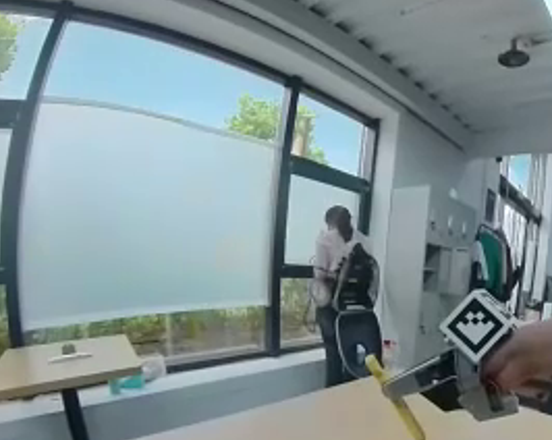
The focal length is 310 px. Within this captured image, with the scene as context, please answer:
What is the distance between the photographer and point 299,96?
2.650m

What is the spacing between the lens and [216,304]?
2273 mm

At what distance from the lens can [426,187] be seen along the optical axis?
2.369m

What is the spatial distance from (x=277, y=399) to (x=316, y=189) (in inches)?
64.42

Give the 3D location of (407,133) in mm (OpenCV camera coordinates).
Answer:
(1108, -836, 2849)

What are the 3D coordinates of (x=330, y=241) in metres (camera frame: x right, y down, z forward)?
(0.333, 0.128, 2.047)

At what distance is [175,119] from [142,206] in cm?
56.2

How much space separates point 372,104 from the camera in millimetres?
2724

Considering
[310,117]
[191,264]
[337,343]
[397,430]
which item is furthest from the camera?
[310,117]

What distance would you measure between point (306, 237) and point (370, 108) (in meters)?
1.245

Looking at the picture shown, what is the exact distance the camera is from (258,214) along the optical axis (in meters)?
2.470

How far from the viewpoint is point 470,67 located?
227.7 cm

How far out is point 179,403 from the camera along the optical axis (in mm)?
1803

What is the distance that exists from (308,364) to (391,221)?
1354 mm

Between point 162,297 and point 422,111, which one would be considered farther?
point 422,111

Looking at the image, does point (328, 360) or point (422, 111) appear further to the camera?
point (422, 111)

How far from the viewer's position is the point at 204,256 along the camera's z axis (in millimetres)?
2262

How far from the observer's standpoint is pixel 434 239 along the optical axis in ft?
7.763

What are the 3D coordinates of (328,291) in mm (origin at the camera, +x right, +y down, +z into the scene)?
(310, 432, 1968)

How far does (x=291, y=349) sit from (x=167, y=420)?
107.3 cm

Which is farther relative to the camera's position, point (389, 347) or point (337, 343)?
point (389, 347)

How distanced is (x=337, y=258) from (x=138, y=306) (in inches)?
48.99

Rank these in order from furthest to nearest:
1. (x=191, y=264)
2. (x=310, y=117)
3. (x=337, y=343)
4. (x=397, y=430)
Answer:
(x=310, y=117)
(x=191, y=264)
(x=337, y=343)
(x=397, y=430)
